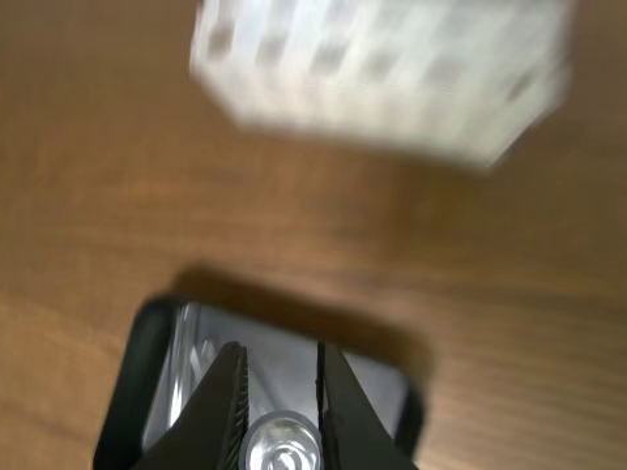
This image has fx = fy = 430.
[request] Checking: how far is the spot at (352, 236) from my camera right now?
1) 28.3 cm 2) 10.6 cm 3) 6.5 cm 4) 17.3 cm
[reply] 1
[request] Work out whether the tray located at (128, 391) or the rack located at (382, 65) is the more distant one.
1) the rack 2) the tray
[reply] 2
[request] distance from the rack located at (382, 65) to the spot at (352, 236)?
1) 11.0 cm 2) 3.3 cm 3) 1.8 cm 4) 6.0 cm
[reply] 1
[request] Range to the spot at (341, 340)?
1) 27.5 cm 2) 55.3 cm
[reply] 1
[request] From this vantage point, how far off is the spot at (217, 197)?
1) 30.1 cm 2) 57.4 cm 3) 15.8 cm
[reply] 1
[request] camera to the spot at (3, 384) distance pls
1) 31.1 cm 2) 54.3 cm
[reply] 1
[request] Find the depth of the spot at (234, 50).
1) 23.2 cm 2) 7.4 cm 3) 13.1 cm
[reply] 1
